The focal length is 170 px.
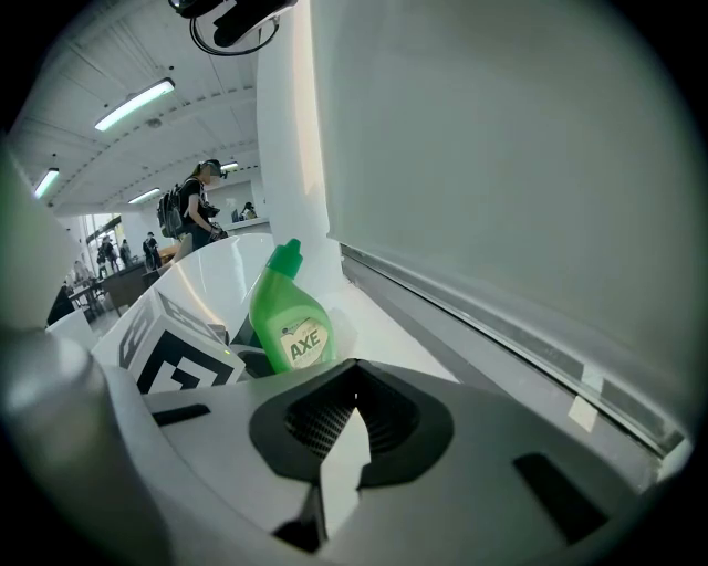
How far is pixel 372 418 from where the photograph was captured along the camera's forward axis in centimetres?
8.4

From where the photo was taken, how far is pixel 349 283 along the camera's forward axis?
640mm

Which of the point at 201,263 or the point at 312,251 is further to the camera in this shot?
the point at 201,263

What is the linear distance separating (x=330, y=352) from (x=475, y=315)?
286 mm

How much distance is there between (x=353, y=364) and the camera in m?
0.097

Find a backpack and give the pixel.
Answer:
(169, 215)

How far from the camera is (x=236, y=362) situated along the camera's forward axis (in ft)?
0.319

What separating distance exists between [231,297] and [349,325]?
85.2cm

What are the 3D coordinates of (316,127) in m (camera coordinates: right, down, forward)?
(-0.115, -0.454, 0.388)

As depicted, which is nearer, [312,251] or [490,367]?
[490,367]

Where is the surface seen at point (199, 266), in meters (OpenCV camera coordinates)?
(-0.940, -0.078, 0.789)

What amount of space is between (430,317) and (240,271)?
3.364 feet

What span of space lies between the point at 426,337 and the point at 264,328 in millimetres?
273

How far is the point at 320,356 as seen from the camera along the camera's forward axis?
187 mm

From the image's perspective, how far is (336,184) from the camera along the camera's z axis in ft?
1.131

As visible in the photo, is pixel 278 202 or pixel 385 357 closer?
pixel 385 357

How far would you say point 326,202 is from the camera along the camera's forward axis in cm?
46.5

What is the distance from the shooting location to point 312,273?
0.541 m
